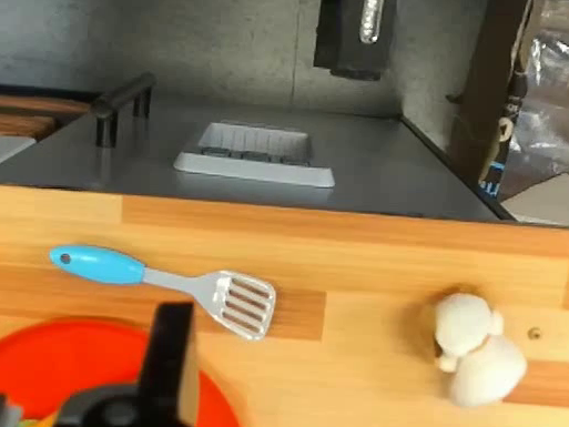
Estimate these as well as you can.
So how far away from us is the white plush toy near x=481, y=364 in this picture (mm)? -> about 440 mm
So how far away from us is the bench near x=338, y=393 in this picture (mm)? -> about 475 mm
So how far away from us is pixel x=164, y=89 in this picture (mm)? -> about 1008 mm
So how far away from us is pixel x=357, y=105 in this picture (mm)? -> about 1014 mm
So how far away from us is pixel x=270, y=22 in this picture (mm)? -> about 989 mm
